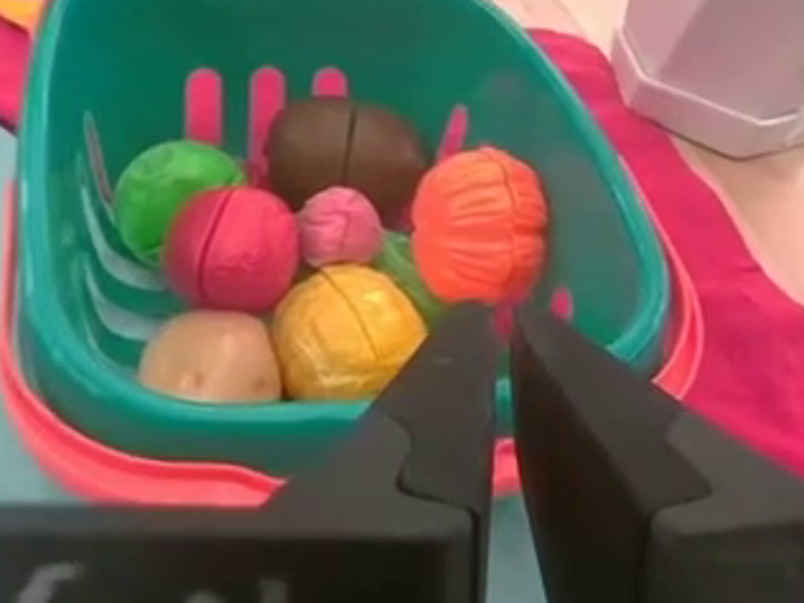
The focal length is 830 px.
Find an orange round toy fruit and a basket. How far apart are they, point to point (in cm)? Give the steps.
Orange round toy fruit: pixel (479, 212), depth ≈ 25.8 cm
Basket: pixel (179, 47), depth ≈ 33.1 cm
Offset in the image plane ≈ 13.3 cm
Depth offset = 33.1 − 25.8 = 7.3 cm
Straight-line distance = √(offset in the image plane² + depth offset²) = √(13.3² + 7.3²) = 15.2 cm
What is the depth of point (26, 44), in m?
0.419
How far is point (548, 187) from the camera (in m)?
0.273
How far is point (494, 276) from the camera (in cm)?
25.9
